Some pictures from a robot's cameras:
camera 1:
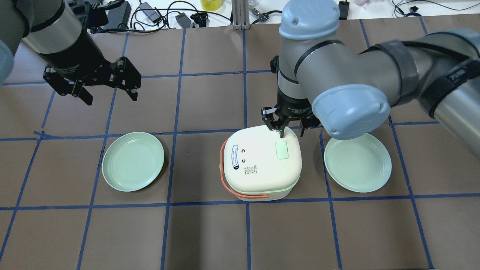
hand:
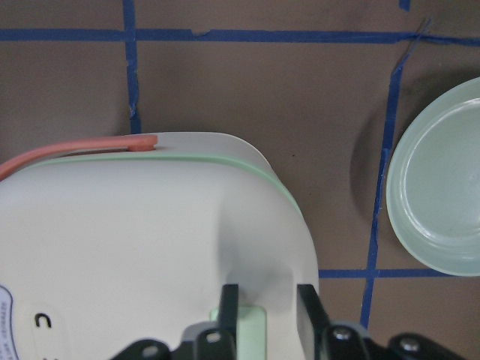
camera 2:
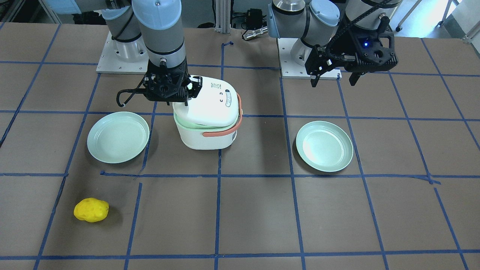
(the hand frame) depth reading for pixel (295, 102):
34.6 cm.
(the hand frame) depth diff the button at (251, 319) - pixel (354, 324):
4.8 cm.
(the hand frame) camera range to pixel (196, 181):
16.5 cm.
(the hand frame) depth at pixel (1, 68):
32.6 cm.
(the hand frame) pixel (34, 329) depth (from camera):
17.3 cm.
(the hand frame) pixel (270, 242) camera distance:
16.6 cm.
